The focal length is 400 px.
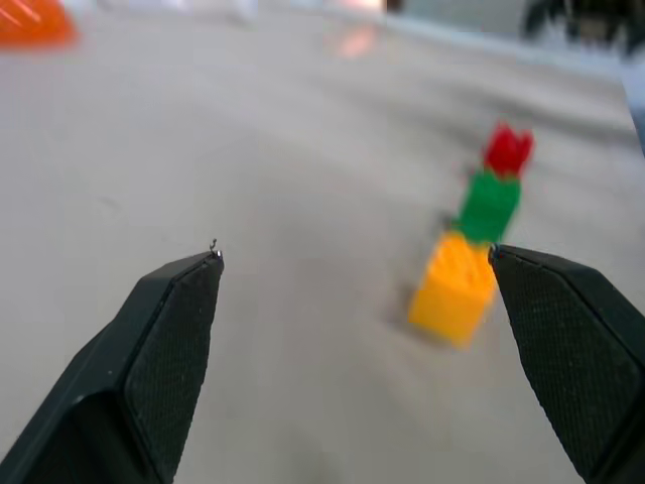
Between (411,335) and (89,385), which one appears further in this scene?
(411,335)

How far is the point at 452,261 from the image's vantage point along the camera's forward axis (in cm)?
19.3

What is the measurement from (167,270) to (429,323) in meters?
0.151

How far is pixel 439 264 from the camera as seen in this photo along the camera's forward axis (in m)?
0.191

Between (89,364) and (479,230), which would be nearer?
(89,364)

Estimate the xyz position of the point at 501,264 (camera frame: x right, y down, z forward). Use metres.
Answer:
(0.045, 0.005, 0.099)

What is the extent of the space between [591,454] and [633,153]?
1.534 ft

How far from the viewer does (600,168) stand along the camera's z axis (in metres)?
0.375

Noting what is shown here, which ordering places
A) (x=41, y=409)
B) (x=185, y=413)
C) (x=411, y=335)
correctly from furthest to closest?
1. (x=411, y=335)
2. (x=185, y=413)
3. (x=41, y=409)

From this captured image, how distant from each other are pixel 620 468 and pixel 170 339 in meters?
0.076

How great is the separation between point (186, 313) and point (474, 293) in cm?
13.8

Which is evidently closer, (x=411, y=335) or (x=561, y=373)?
(x=561, y=373)

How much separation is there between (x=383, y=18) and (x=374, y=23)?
0.048 m

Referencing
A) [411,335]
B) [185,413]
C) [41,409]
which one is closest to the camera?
[41,409]

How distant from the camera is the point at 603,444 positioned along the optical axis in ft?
0.205

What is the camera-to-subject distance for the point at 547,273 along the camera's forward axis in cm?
7.8

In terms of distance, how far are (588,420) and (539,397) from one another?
1.4 centimetres

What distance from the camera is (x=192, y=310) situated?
0.262 feet

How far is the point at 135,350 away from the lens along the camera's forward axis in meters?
0.060

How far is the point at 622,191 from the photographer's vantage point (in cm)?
34.6

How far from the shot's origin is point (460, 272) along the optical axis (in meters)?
0.187

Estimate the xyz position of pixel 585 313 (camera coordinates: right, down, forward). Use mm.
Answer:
(45, 12, 67)

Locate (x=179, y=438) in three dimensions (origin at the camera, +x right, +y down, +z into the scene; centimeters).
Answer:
(-2.6, 3.5, 7.2)
